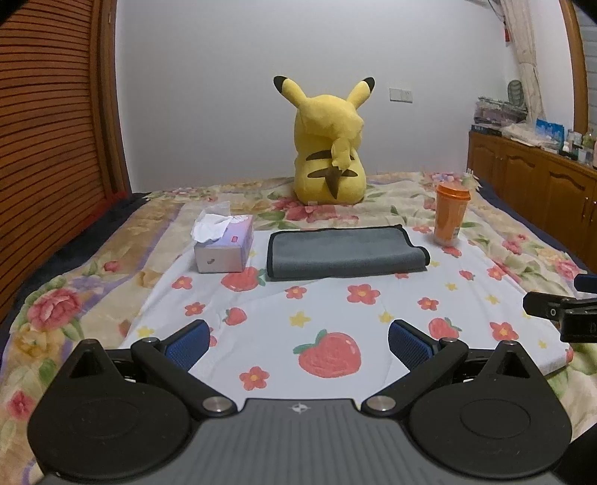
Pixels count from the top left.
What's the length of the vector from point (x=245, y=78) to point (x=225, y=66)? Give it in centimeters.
I'd say 16.0 cm.

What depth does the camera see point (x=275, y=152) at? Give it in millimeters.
Estimated at 1754 mm.

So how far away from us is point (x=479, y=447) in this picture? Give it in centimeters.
Around 3.8 cm.

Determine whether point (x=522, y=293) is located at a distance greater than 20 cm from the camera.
yep

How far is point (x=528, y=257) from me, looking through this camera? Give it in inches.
Around 21.7 in.

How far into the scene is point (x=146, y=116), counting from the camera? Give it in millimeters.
About 1533 mm.

